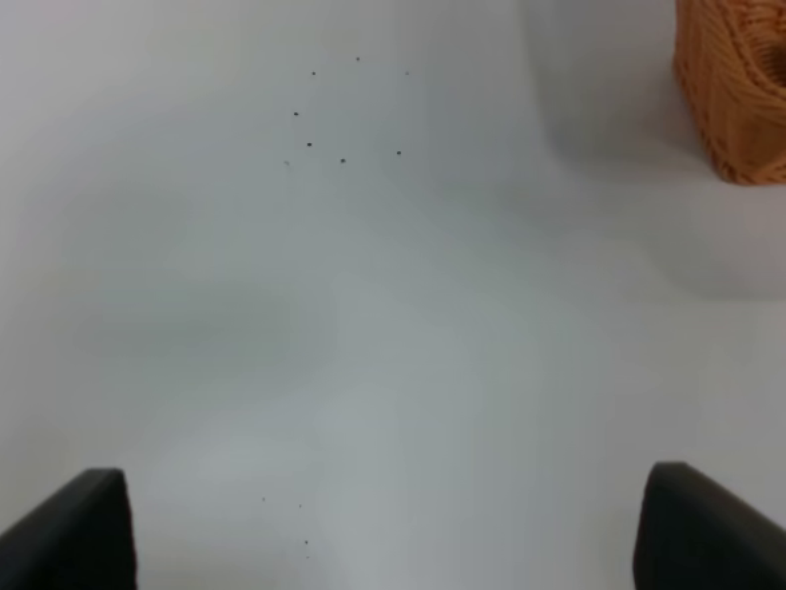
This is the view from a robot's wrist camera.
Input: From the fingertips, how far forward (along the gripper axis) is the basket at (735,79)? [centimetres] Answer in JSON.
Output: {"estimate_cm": 31.2}
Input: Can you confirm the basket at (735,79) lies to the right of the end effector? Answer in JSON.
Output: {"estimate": true}
